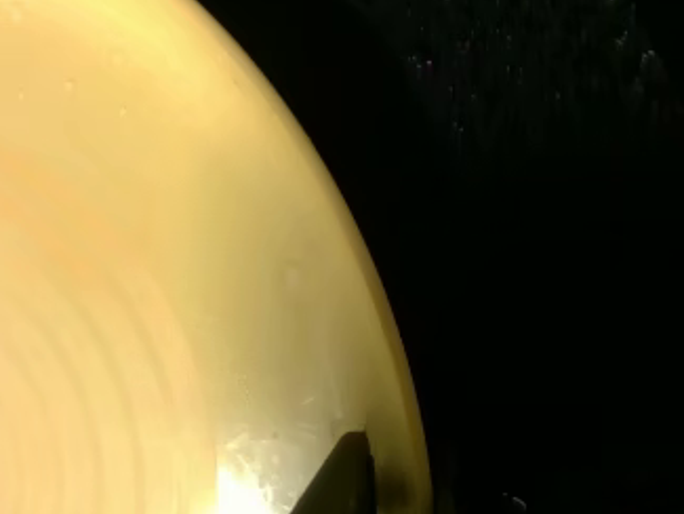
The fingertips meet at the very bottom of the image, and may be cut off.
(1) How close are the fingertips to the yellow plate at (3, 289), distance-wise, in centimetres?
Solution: Roughly 7 centimetres.
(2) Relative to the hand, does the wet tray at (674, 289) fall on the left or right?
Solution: Right.
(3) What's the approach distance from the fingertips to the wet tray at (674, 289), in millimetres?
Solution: Roughly 11 millimetres.
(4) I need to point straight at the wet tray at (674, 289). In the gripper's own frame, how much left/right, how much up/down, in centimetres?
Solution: 4 centimetres to the right / 3 centimetres up.
